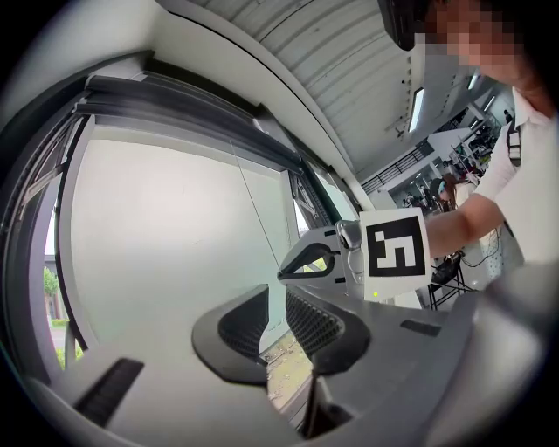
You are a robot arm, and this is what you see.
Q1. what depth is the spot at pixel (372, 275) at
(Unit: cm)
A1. The image puts the spot at pixel (372, 275) at a depth of 10.4 centimetres.

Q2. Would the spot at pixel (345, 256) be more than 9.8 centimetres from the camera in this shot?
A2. yes

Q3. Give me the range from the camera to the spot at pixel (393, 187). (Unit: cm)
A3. As far as I can tell, the spot at pixel (393, 187) is 356.7 centimetres from the camera.

